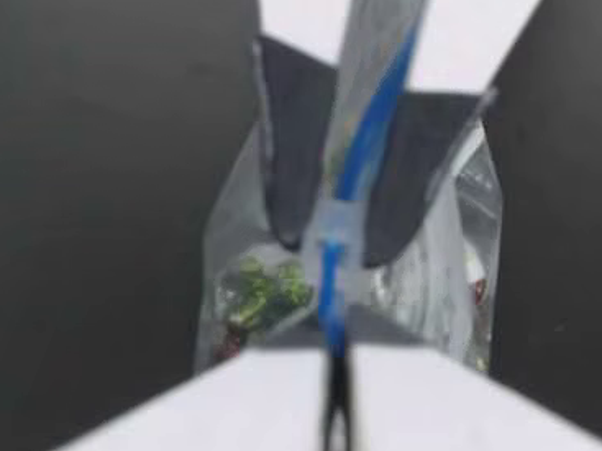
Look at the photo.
- So which is further, the spot at (215, 48) or the spot at (9, 333)?
- the spot at (215, 48)
- How far is the spot at (215, 127) from the spot at (200, 186) in mm? No need to be exact.
- ~31 millimeters
- Determine whether the spot at (200, 186) is located at a distance greater than 760 millimeters from the camera. Answer yes or no.
- no
- From the camera, how far is the spot at (561, 251) in mm? No need to be exact.
- ~355 millimeters
- Could you check if the spot at (28, 176) is closer to the camera than 600 millimeters? Answer yes or no.
- yes
- From this vantage point, how far off is the spot at (215, 127) in mm? No need to be exact.
- ~390 millimeters
